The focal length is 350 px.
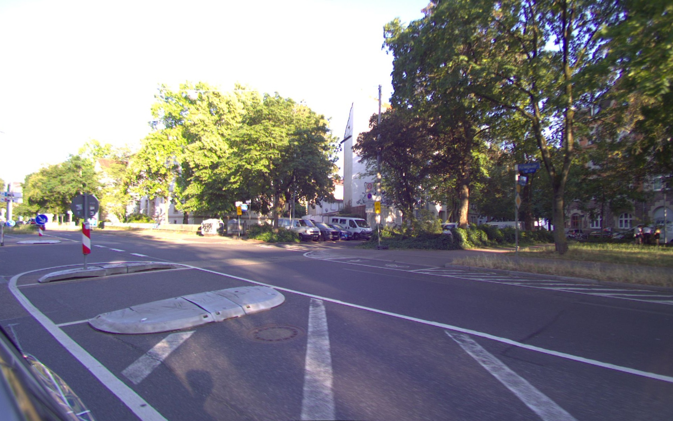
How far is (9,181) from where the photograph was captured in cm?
3730

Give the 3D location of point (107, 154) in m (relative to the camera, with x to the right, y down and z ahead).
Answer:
(-46.21, -10.98, 72.28)

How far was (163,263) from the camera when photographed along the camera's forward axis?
35.6ft

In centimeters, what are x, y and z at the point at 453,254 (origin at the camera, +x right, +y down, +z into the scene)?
(570, 204, 1638)

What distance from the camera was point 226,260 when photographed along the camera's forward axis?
12.5m

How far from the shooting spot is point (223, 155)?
3523 centimetres

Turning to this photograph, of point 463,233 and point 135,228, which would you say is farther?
point 135,228

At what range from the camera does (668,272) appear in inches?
378

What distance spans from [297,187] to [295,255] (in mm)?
15259

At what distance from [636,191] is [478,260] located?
2585 centimetres

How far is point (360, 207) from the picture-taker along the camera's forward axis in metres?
48.4

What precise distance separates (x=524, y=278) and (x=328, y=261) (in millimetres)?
6439

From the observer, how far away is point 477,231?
21124mm

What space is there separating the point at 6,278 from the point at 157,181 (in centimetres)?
4491

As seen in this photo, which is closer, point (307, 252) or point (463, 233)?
point (307, 252)

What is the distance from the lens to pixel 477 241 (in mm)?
20813

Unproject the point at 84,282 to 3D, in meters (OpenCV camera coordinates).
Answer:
(-5.48, 1.58, 7.77)

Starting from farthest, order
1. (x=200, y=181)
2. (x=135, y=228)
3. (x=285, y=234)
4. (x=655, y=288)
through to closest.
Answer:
(x=135, y=228) → (x=200, y=181) → (x=285, y=234) → (x=655, y=288)

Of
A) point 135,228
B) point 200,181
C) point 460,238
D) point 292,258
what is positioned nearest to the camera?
point 292,258

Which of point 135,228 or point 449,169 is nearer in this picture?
point 449,169

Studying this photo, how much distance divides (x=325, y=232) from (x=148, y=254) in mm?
17842

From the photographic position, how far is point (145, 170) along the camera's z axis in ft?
141

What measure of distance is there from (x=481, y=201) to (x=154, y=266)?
34.1m
